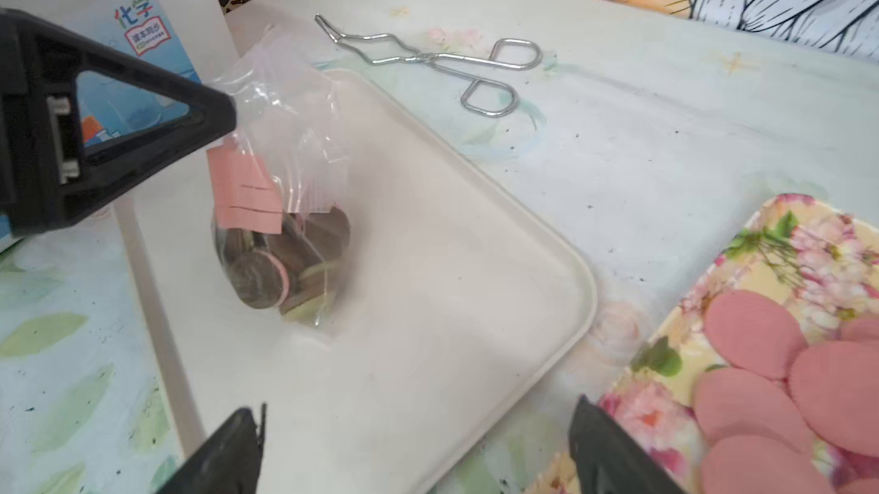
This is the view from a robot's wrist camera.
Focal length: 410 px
- how far do I still have to push forward to be even with the cream tray at <477, 283>
In inches, please.
= 5.2
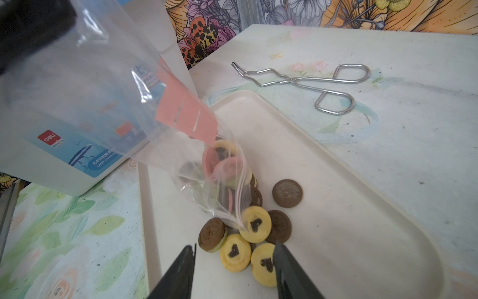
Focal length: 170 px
- how far do I still have to push forward to be even with the cream tray at <349, 207>
In inches, please.
= 2.2
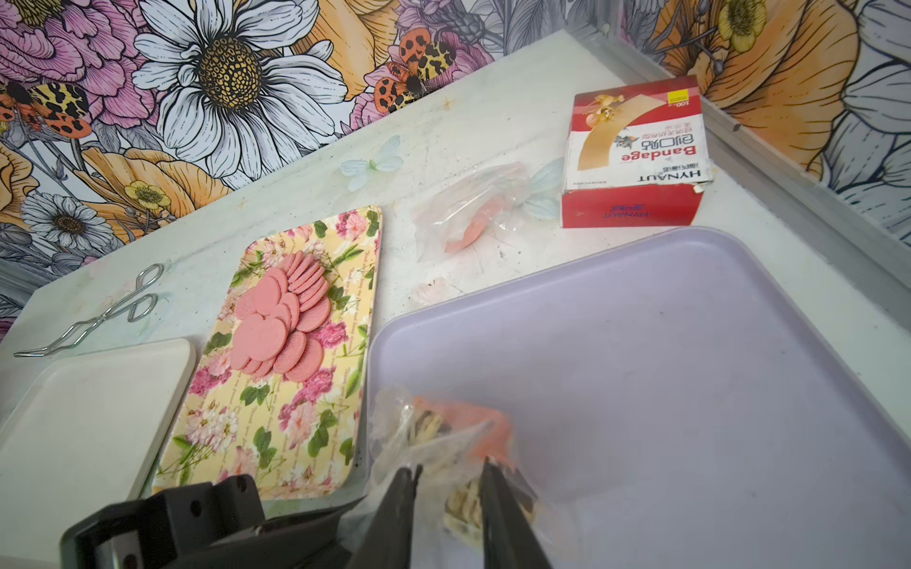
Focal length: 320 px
- how far do I still have to push forward to be even with the red bandage box at <636, 152>
In inches, please.
= 9.3
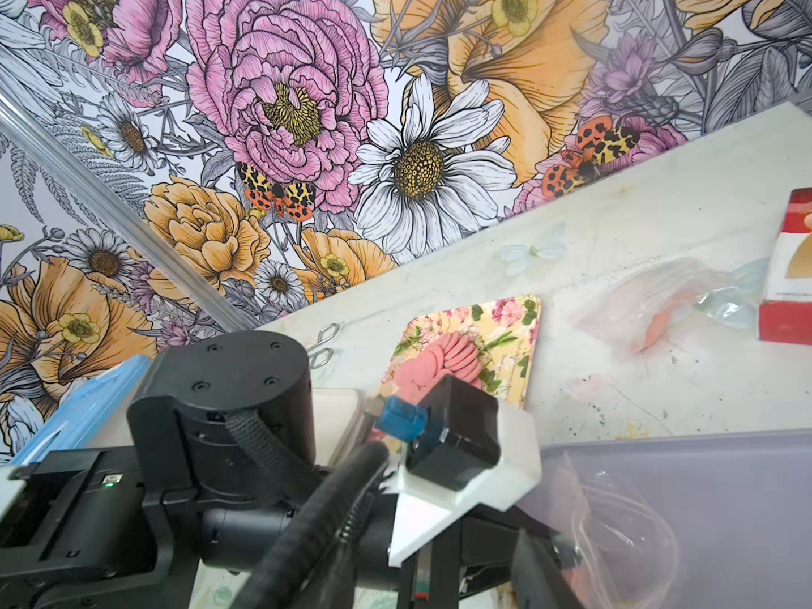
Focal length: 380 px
- how far do I still have to push forward to be even with the bag at <624, 541>
In inches, please.
= 4.8
